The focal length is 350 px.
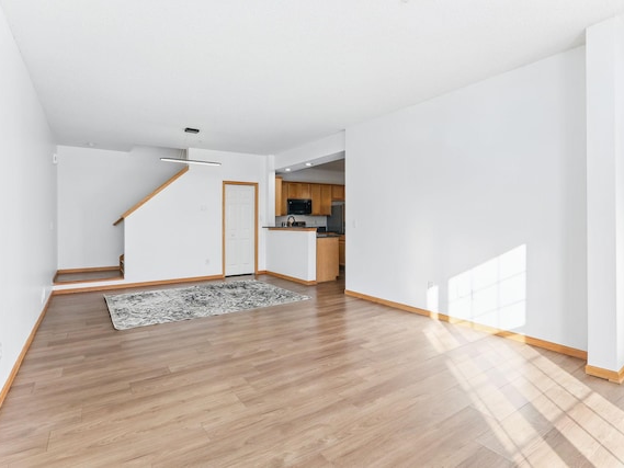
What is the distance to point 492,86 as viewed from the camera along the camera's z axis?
142 inches

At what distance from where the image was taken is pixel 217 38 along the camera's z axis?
9.29 ft

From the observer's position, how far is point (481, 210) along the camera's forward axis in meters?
3.73

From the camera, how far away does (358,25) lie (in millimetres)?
2649

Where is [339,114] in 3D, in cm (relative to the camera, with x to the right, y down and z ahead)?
(37, -163, 481)

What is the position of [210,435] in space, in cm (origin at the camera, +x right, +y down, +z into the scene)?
(-57, 112, 195)

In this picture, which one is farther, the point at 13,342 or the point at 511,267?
the point at 511,267

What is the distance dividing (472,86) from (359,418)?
350 cm

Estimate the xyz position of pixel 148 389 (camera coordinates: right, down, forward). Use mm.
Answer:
(-1160, 1105, 2490)

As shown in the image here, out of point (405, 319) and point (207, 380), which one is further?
point (405, 319)

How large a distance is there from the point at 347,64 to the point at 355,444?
3.05m

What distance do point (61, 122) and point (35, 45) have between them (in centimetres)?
263

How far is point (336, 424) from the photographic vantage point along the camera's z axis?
2049 mm

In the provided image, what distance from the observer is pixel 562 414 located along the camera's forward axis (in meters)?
2.15

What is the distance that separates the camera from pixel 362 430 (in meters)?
2.00

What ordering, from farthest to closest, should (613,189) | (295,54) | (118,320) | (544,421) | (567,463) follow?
(118,320) → (295,54) → (613,189) → (544,421) → (567,463)

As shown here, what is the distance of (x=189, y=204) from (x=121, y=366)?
452 cm

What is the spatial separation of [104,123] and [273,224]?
378cm

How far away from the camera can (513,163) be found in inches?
136

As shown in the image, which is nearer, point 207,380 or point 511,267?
point 207,380

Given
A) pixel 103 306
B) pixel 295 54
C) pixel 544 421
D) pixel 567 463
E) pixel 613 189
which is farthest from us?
pixel 103 306

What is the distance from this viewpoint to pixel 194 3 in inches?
93.5

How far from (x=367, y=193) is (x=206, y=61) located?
2.80 m
